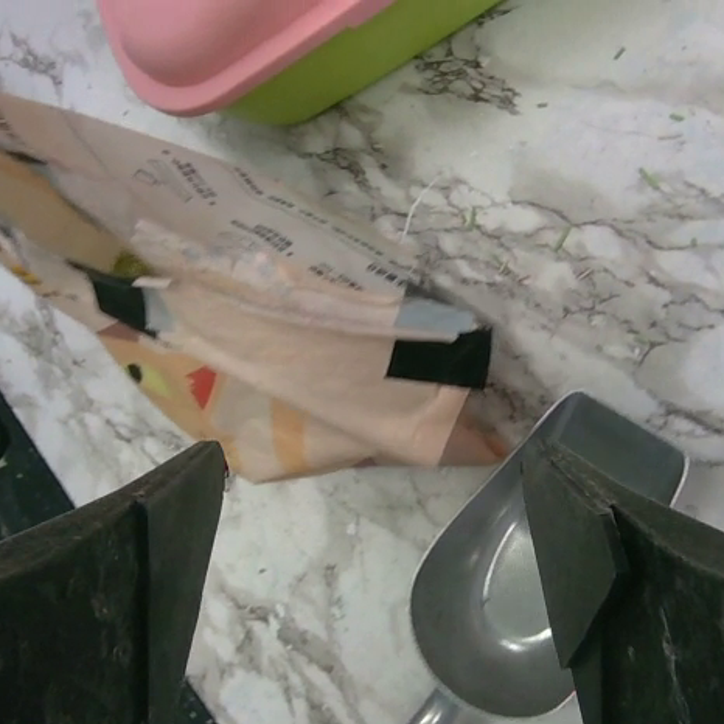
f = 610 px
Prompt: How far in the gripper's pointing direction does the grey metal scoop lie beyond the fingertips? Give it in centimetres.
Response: 2.0 cm

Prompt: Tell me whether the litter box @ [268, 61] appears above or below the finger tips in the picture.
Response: above

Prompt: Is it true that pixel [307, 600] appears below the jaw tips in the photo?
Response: yes

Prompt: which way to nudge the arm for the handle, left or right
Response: right

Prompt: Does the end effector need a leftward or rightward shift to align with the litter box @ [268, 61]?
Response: left

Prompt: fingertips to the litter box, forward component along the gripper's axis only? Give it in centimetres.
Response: 20.7 cm

